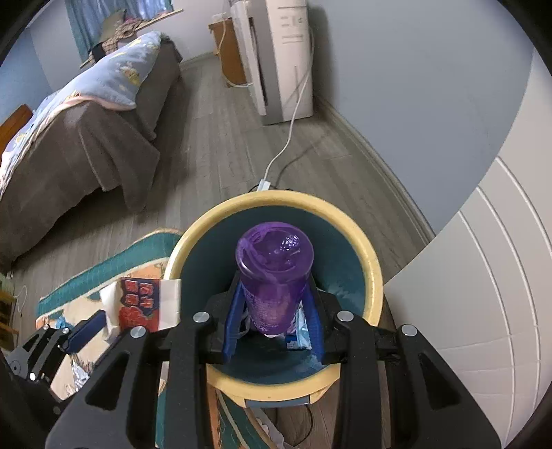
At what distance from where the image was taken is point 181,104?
1164 millimetres

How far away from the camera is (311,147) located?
72.7 centimetres

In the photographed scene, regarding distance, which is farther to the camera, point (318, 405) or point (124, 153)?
point (124, 153)

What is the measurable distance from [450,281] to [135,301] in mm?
361

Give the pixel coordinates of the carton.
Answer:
(149, 300)

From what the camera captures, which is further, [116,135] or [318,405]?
[116,135]

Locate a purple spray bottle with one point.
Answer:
[274,269]

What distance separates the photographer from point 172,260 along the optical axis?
0.244m

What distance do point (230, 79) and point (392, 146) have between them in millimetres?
1178

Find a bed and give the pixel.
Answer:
(69, 131)

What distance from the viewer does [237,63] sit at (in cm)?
104.6

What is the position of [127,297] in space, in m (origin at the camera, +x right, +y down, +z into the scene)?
(-0.123, 0.061, 0.141)

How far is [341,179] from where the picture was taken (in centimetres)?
63.1

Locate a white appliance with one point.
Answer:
(283,58)

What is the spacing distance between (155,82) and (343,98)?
40.47 inches

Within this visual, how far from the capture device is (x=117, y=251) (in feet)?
1.959

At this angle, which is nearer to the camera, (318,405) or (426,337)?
(426,337)

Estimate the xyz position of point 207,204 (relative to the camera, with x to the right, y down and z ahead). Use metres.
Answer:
(-0.208, -0.067, 0.645)

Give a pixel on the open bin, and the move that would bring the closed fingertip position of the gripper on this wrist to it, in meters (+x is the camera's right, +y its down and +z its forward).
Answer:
(372, 272), offset (0.109, 0.015, 0.086)

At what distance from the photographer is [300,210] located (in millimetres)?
284

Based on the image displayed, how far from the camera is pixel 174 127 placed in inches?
38.50

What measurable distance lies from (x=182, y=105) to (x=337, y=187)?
1.172 meters
